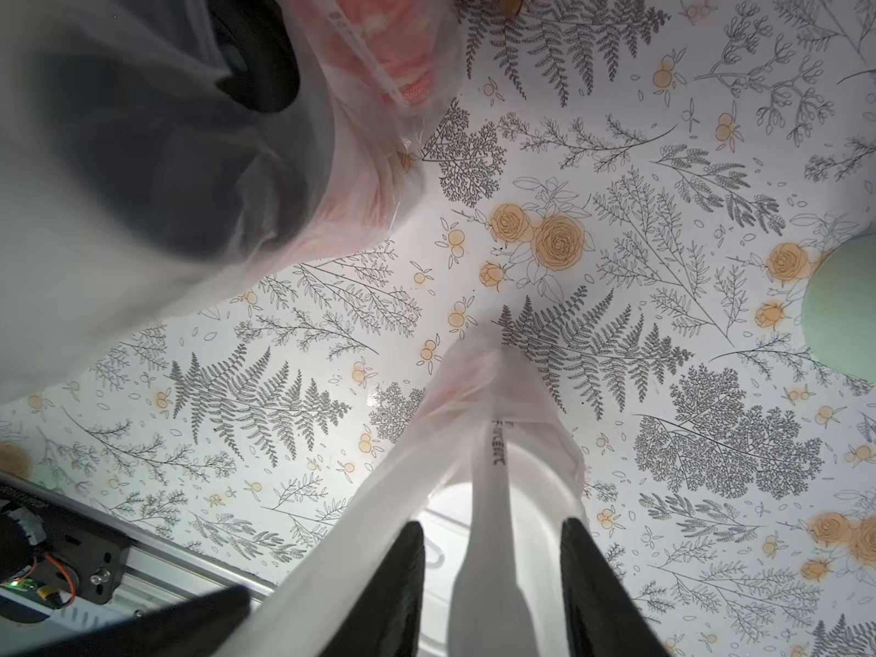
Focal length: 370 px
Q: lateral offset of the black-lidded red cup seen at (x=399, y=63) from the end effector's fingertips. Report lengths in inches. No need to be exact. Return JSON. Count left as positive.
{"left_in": 2}
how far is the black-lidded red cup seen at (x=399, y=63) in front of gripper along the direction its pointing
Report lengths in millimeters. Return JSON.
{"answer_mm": 175}
